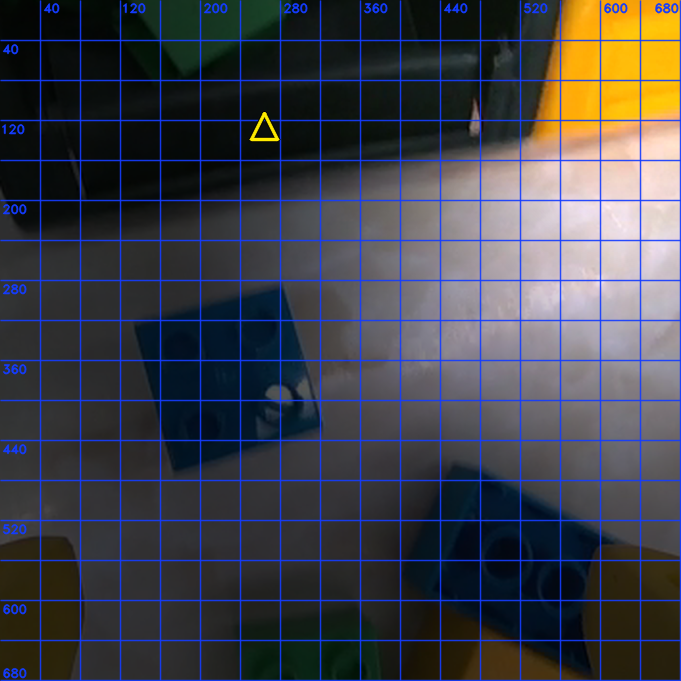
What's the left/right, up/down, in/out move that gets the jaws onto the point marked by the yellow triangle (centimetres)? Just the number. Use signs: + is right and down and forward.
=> [-1.5, -3.5, +9.4]
